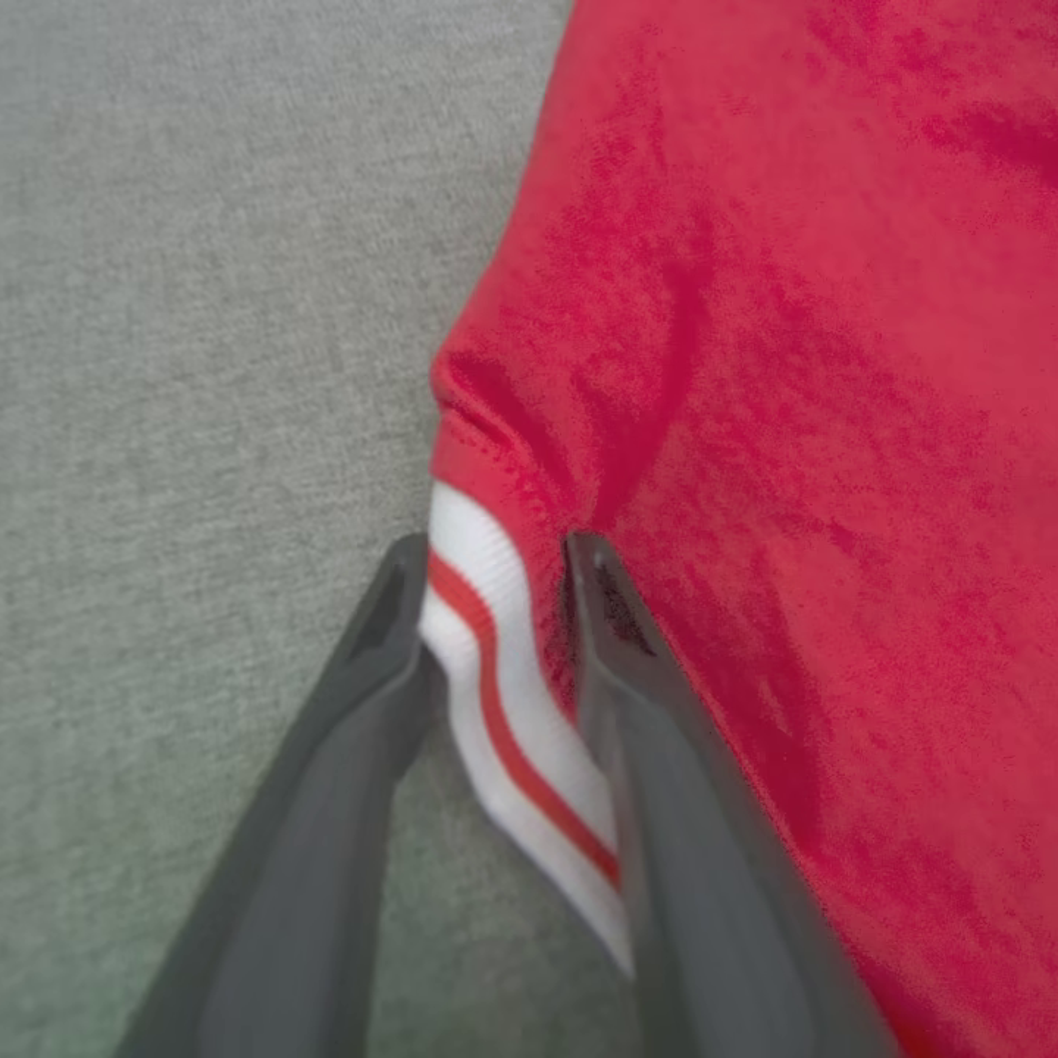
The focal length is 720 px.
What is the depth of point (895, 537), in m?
0.098
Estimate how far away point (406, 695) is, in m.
0.076
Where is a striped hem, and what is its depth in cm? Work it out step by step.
Location: (523, 733)
Edge pixels: (431, 502), (595, 933)
Span in the image = √((595 - 431)² + (933 - 502)²) = 461 px
True span ≈ 5.5 cm
Depth = focal length · true span / span in the image = 720 · 5.5 / 461 = 8.6 cm
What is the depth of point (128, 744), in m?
0.090
